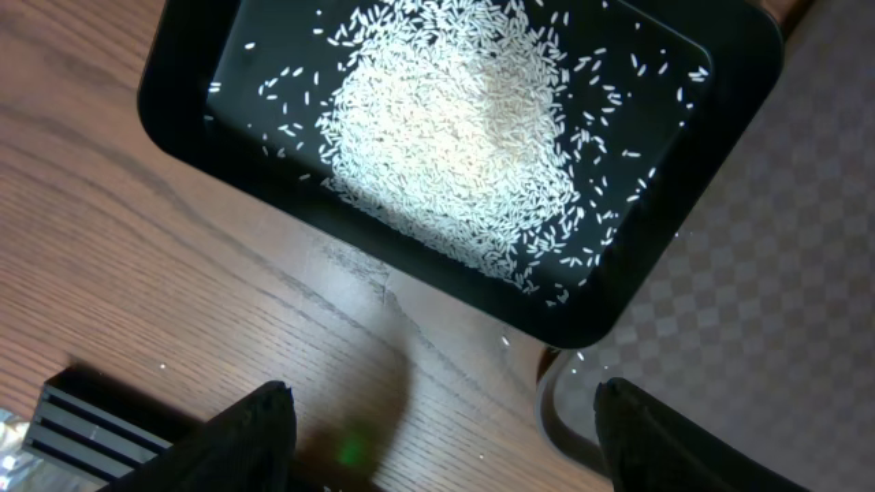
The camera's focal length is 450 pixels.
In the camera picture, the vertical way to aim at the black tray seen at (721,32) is up.
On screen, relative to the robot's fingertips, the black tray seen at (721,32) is higher.
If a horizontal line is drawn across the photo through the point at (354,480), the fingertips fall above it.
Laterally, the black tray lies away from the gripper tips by 14.0 cm to the right.
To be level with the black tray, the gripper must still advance 17.3 cm.
